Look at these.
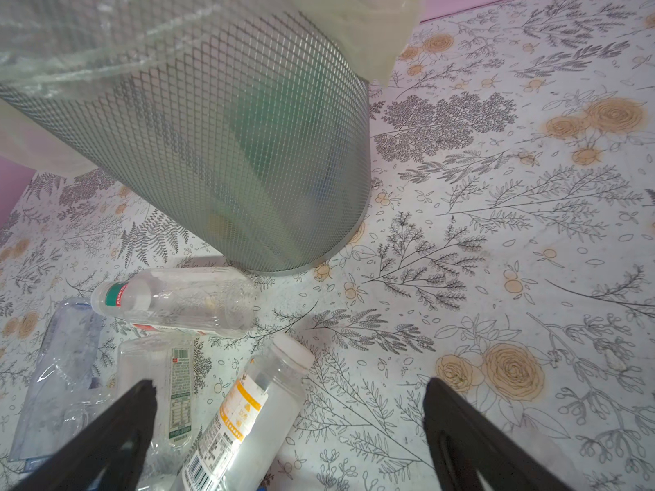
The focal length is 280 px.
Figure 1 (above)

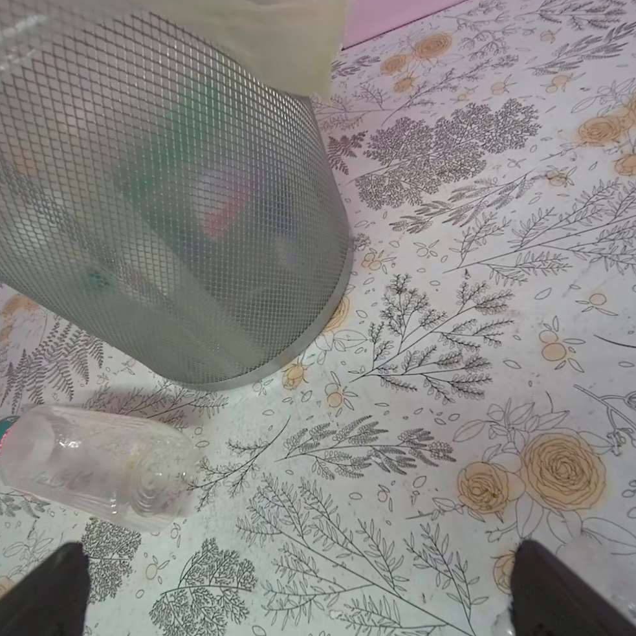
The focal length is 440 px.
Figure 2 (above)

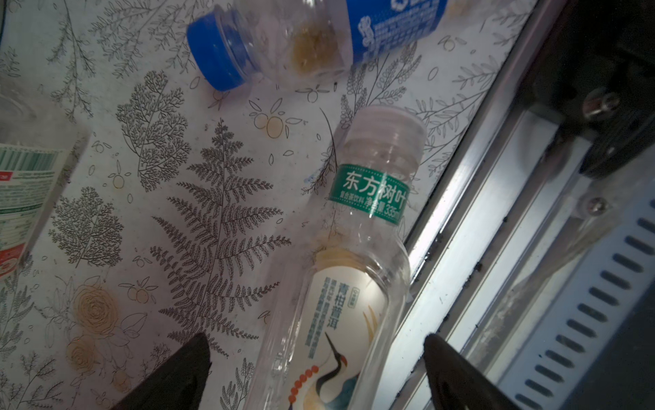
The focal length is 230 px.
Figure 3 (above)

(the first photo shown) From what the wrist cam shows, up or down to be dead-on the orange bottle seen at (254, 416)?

Down.

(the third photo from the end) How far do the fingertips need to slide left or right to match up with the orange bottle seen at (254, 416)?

Left by 1.1 inches.

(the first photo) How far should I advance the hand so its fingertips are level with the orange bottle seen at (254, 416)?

Around 2.8 inches.

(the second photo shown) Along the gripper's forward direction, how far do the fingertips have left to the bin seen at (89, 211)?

Around 4.8 inches.

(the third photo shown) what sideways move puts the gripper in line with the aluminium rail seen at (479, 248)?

Right by 4.0 inches.

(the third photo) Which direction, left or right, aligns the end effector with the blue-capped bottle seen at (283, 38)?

Left.

